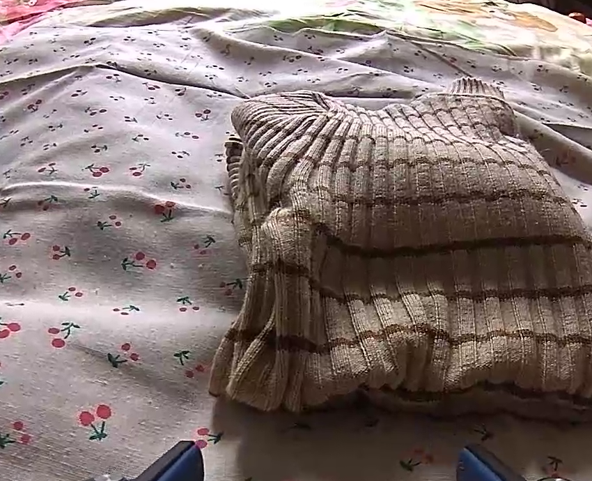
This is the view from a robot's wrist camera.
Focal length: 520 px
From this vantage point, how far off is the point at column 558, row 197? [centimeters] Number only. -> 24.3
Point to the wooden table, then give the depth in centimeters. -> not visible
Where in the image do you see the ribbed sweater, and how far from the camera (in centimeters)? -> column 422, row 272, 22.5 cm
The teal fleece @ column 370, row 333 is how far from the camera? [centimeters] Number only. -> teal fleece not visible
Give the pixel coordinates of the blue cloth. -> not visible
